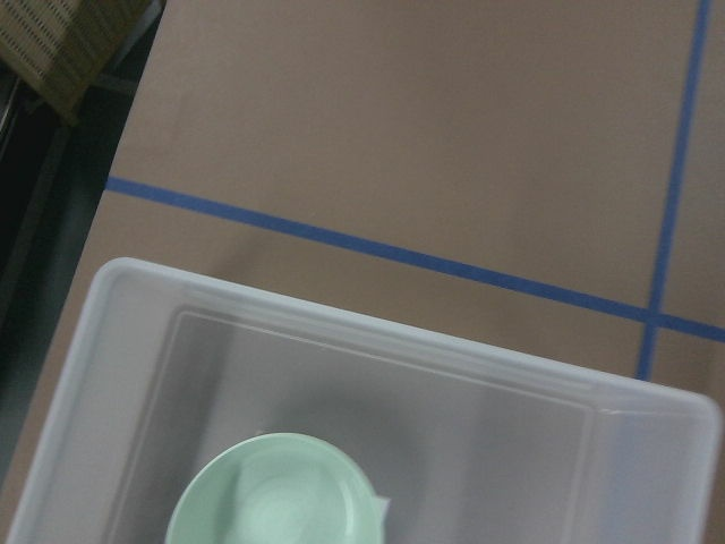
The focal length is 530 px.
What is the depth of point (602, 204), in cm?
38.7
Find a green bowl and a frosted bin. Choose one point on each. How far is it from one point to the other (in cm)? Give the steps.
Green bowl: at (283, 487), depth ≈ 34.0 cm
Frosted bin: at (489, 444), depth ≈ 35.5 cm
Difference across the image ≈ 13.9 cm
Depth difference = 35.5 - 34.0 = 1.5 cm
Straight-line distance = √(difference across the image² + depth difference²) = √(13.9² + 1.5²) = 14.0 cm
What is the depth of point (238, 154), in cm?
37.1
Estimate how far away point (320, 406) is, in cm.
35.0
